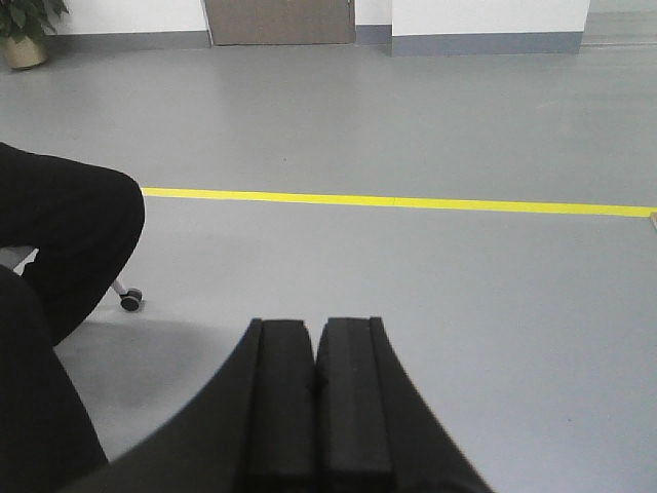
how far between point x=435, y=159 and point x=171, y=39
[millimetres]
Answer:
about 2183 millimetres
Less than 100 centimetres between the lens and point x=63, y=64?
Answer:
no
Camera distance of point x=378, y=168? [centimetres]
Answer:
about 185.3 centimetres
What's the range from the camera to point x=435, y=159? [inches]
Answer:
about 73.7 inches
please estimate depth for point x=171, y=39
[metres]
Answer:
about 3.284 metres
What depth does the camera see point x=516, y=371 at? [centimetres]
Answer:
about 110.5 centimetres
